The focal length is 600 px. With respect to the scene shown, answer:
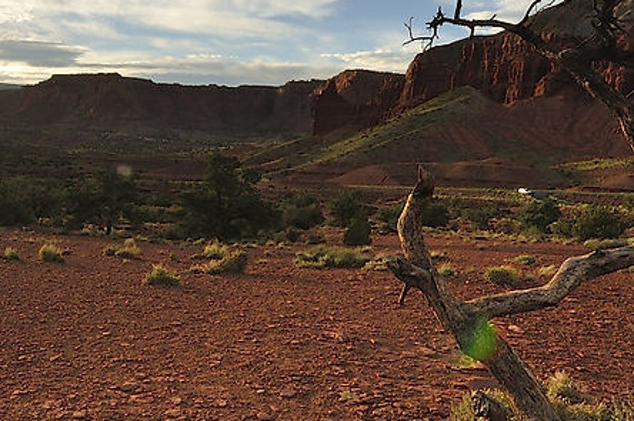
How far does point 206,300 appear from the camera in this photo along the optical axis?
10864 millimetres

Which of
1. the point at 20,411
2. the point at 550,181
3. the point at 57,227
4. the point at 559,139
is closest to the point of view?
the point at 20,411

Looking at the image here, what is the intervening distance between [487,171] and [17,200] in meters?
56.7

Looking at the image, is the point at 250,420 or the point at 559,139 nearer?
the point at 250,420

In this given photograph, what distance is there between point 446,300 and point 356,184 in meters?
61.7

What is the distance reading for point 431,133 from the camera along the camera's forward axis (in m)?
83.7

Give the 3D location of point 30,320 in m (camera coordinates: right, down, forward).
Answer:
(-4.65, 1.78, 8.87)

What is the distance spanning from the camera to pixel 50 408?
5.76 meters

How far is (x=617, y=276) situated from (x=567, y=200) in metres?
39.8

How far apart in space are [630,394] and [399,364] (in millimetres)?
2339

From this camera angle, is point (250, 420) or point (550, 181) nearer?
point (250, 420)

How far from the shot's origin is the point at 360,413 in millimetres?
6182

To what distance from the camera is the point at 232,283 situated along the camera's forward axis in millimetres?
12543

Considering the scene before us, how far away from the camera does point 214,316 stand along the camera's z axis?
9.77 m

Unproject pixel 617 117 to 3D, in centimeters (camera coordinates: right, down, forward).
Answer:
(241, -73, 588)

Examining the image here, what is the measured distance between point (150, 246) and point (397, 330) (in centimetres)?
1094

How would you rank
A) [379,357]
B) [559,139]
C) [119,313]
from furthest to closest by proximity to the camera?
[559,139]
[119,313]
[379,357]

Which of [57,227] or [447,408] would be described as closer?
[447,408]

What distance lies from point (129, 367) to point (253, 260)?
346 inches

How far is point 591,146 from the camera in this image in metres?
80.6

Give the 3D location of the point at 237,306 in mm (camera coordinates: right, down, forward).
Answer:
(-1453, 1727, 10537)

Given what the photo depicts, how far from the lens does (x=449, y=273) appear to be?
14.2 metres

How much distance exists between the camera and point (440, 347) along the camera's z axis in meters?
8.59
